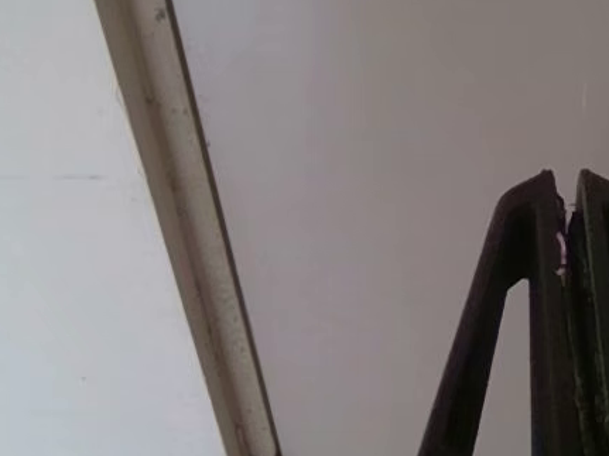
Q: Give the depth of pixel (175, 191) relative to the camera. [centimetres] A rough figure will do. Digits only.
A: 70
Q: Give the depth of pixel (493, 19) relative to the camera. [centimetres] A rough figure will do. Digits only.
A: 58
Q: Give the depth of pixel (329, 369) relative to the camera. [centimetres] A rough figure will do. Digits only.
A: 79
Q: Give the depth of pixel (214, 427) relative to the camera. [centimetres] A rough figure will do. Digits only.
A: 82
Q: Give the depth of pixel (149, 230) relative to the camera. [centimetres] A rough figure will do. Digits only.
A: 69
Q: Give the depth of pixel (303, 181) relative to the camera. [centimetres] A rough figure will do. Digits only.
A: 68
